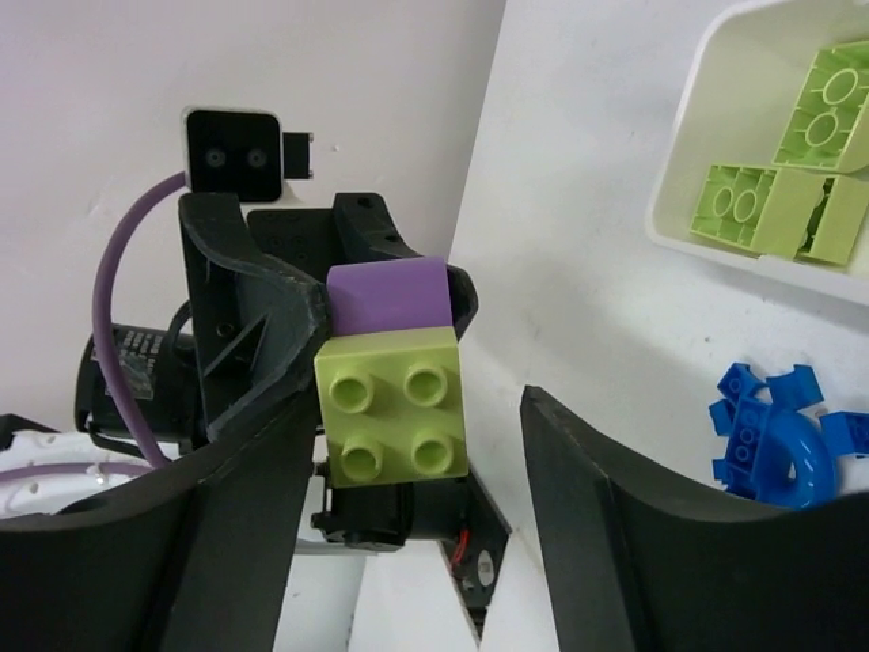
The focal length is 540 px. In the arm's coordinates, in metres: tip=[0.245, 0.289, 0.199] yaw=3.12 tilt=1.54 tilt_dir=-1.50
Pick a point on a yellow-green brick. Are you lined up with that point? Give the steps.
Yellow-green brick: pixel (394, 406)
Going straight down, the gripper lands at: (418, 399)
Gap right in the image ~ 0.018 m, after correcting for the viewing angle (in raw pixels, the point is left of the landing spot)
Gap up in the image ~ -0.014 m
Image right, in the arm's axes = (cos(yaw), sin(yaw)) = (cos(3.12), sin(3.12)) = (-1.000, 0.022)
Image up, in the arm's axes = (-sin(yaw), cos(yaw)) = (-0.022, -1.000)
Move = gap right * image right + gap up * image up = 0.018 * (-1.000, 0.022) + (-0.014) * (-0.022, -1.000) = (-0.018, 0.014) m
Goal = tip + move = (0.245, 0.289) + (-0.018, 0.014) = (0.227, 0.303) m
Distance to move = sqrt((-0.018)**2 + 0.014**2) = 0.023 m
Lined up (within 0.02 m)? 0.023 >= 0.02, so no
